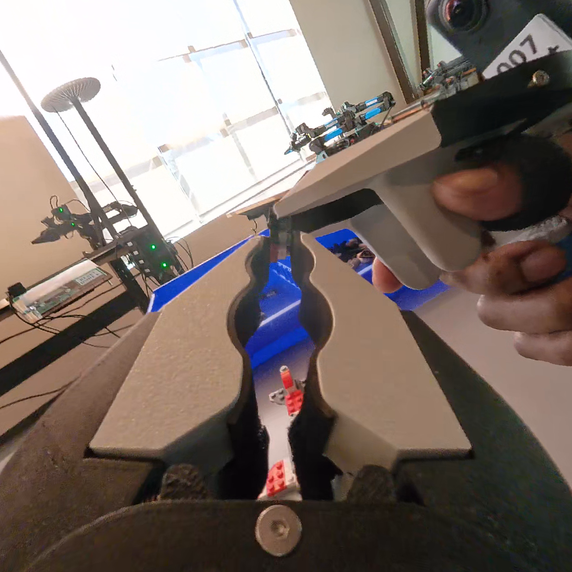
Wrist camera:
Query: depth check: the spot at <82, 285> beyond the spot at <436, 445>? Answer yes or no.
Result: yes
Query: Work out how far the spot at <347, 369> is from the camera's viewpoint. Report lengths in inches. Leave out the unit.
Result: 3.1
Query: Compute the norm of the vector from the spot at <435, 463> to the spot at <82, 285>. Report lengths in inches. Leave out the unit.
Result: 61.4
